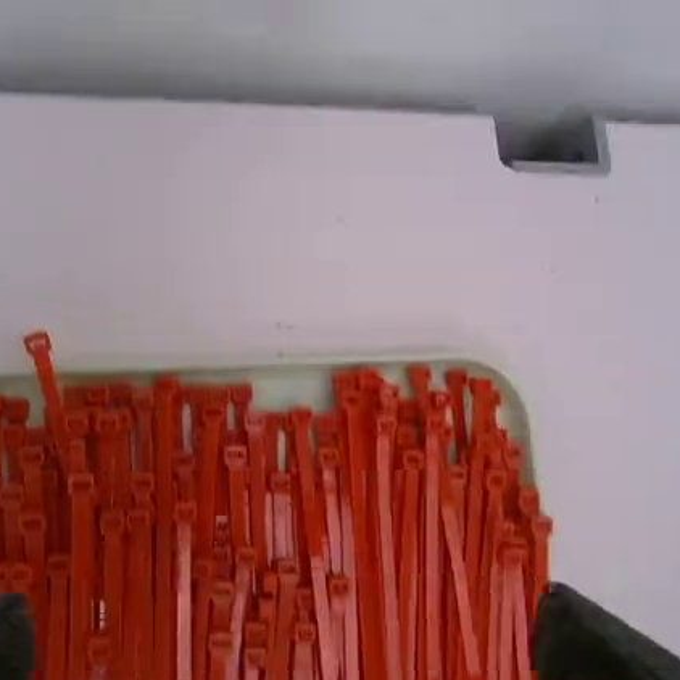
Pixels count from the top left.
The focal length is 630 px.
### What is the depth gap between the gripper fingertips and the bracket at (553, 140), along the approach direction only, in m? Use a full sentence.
In the pointing direction, the distance still to close between the jaws and the bracket at (553, 140) is 0.311 meters.

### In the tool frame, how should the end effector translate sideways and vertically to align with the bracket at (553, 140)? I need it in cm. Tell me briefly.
You'd move 15.4 centimeters to the right and 4.5 centimeters up.

